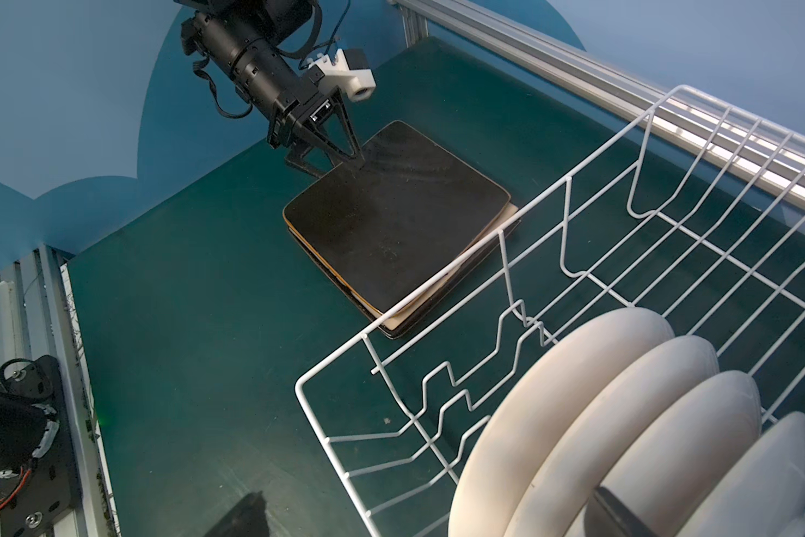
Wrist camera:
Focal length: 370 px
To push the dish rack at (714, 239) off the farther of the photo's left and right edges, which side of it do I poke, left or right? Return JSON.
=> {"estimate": "right"}
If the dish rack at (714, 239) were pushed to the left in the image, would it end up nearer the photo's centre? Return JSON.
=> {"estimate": "yes"}
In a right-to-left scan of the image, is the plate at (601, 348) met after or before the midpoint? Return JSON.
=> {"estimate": "before"}
